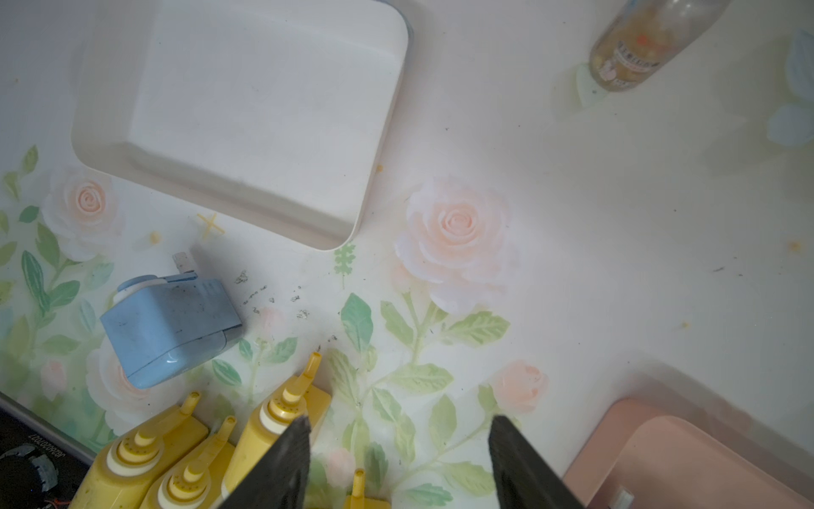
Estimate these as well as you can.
Input: Estimate the straight-line distance from the gripper tips to the shallow white plastic tray @ column 235, row 104. Give it in m. Digits only.
Output: 0.307
Input: does the gripper need to shift right to line up with the light-blue pencil sharpener @ column 171, row 320
Output: No.
Input: Along the tool's pointing axis, how far past the tip is the light-blue pencil sharpener @ column 171, row 320, in m? Digits only.
Output: 0.113
